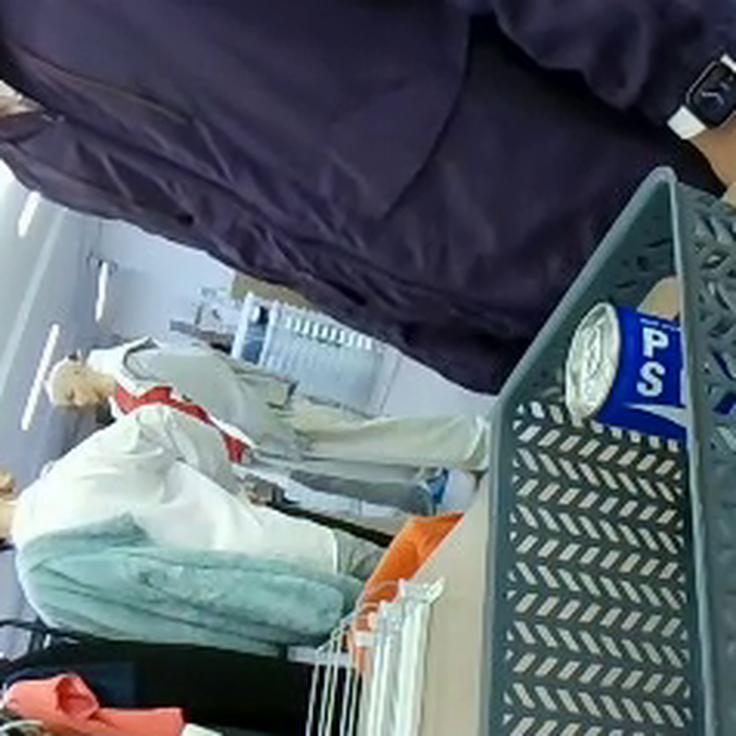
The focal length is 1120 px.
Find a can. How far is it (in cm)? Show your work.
Pixel: (626, 354)
Opposite edges: (620, 429), (646, 314)
Size in the image = √((646 − 620)² + (429 − 314)²) = 118 px
Physical size ≈ 5.9 cm
Distance = focal length × physical size ÷ size in the image = 1120 × 5.9 ÷ 118 = 56.0 cm
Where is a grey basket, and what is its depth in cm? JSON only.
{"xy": [728, 613], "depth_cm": 37.3}
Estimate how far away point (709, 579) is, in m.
0.375
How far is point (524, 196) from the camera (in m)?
0.716
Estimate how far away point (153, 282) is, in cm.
479.5
